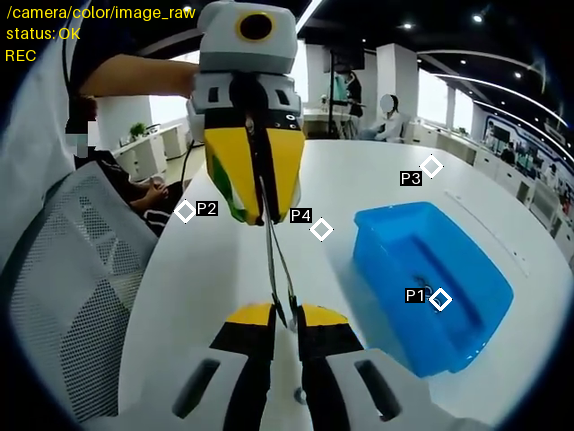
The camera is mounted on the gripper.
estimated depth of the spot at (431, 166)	48.1cm
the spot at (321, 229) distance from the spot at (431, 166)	52.8cm
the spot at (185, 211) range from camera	28.8cm
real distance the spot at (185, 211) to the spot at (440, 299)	37.5cm
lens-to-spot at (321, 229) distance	24.1cm
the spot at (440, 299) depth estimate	13.6cm
